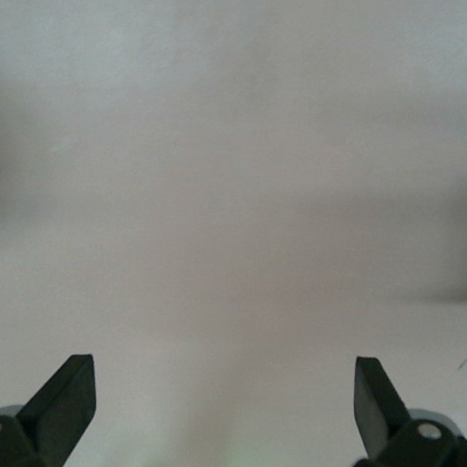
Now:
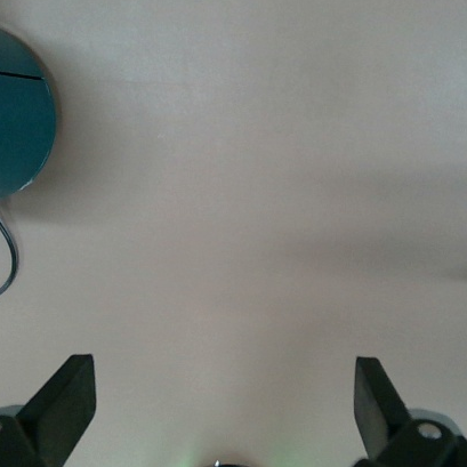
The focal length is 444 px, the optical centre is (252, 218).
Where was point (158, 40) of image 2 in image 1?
[35, 35]
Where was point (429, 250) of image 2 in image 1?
[379, 269]
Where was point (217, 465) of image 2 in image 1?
out of view
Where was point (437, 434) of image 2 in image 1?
on the gripper
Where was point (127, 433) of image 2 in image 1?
hidden
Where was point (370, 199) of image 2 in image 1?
[305, 213]
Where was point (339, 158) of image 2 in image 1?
[265, 166]
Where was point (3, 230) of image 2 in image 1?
out of view
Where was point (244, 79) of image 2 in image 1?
[143, 77]
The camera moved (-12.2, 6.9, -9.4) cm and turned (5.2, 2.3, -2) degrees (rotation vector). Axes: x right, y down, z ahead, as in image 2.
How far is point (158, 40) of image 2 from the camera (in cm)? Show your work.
In image 1: (35, 35)
Lens distortion: small
Without the rotation = (35, 35) rotated by (-5.2, -2.3, 2) degrees = (26, 70)
Parallax in x = 26 − 158 = -132 px
Pixels from centre = 26 − 252 = -226 px
Depth = (focal length × move right − pixels from centre × move ahead) / parallax = (444 × (-12.2) − (-226) × (-9.4)) / (-132) = (-5416.8 − 2124.4) / (-132) = -7541.2 / (-132) = 57.1 cm
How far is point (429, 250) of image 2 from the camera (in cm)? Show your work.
In image 1: (379, 269)
Lens distortion: small
Without the rotation = (379, 269) rotated by (-5.2, -2.3, 2) degrees = (359, 314)
Parallax in x = 359 − 429 = -70 px
Pixels from centre = 359 − 252 = 107 px
Depth = (focal length × move right − pixels from centre × move ahead) / parallax = (444 × (-12.2) − 107 × (-9.4)) / (-70) = (-5416.8 − (-1005.8)) / (-70) = -4411 / (-70) = 63.0 cm
